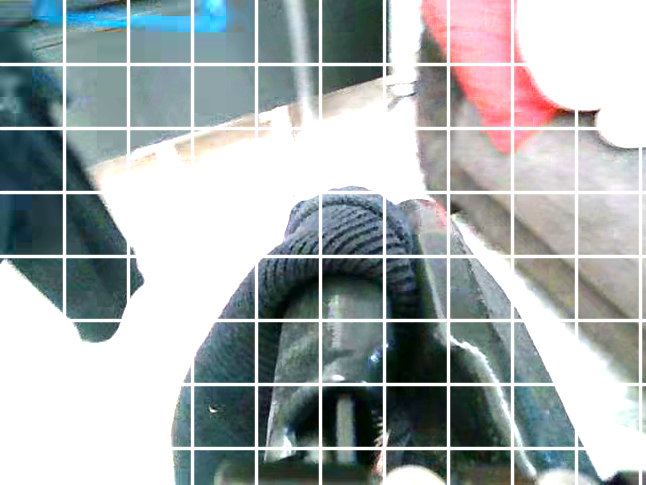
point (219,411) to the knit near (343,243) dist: 2 inches
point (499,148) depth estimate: 30 inches
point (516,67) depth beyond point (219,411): 23 inches
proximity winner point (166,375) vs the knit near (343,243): the knit near (343,243)
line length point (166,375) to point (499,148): 33 inches
